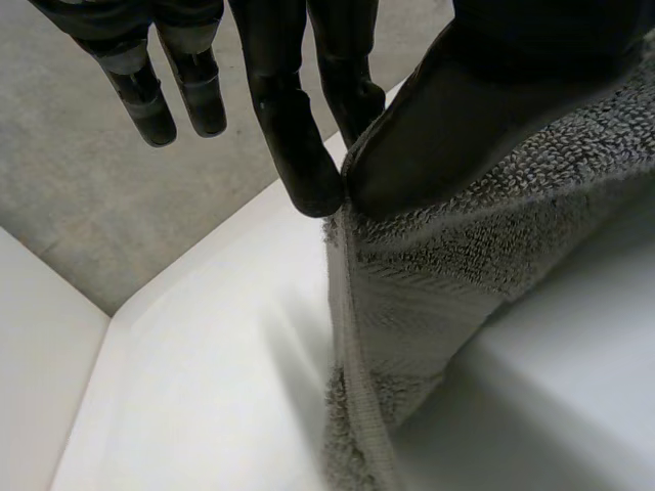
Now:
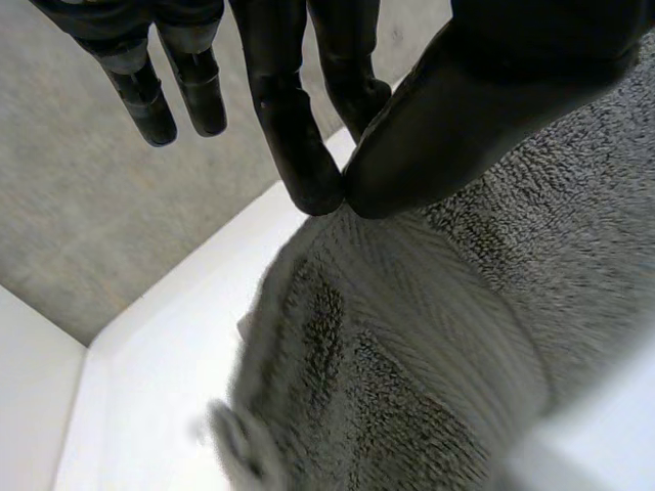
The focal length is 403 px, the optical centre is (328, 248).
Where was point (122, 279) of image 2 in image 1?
[147, 250]
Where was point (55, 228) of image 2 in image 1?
[82, 195]
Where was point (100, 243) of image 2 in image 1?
[126, 213]
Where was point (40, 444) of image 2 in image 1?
[55, 406]
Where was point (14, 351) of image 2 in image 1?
[37, 313]
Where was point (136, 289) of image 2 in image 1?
[161, 262]
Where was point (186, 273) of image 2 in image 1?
[211, 245]
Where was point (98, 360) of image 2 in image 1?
[119, 329]
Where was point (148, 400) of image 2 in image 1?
[163, 368]
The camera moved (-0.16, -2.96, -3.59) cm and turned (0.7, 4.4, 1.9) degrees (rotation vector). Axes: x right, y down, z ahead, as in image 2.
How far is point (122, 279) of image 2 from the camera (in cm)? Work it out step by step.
In image 1: (147, 250)
Lens distortion: small
Without the rotation = (147, 250) rotated by (-0.7, -4.4, -1.9) degrees = (109, 262)
Parallax in y = 262 − 279 = -17 px
Pixels from centre = 262 − 248 = 14 px
Depth = (focal length × move down − pixels from centre × move ahead) ÷ parallax = (403 × (-2.96) − 14 × (-3.59)) ÷ (-17) = (-1192.88 − (-50.26)) ÷ (-17) = -1142.62 ÷ (-17) = 67.2 cm
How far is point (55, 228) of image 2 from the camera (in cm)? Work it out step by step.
In image 1: (82, 195)
Lens distortion: small
Without the rotation = (82, 195) rotated by (-0.7, -4.4, -1.9) degrees = (36, 206)
Parallax in y = 206 − 228 = -22 px
Pixels from centre = 206 − 248 = -42 px
Depth = (focal length × move down − pixels from centre × move ahead) ÷ parallax = (403 × (-2.96) − (-42) × (-3.59)) ÷ (-22) = (-1192.88 − 150.78) ÷ (-22) = -1343.66 ÷ (-22) = 61.1 cm
